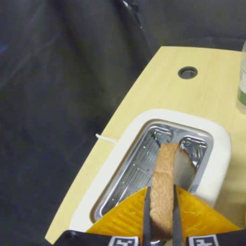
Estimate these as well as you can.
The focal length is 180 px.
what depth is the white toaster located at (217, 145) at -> 15.2 centimeters
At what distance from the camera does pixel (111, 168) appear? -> 19.3 centimeters
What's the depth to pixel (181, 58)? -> 53.2 centimeters
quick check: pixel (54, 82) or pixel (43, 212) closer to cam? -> Pixel (54, 82)
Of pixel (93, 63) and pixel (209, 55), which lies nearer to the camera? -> Pixel (209, 55)
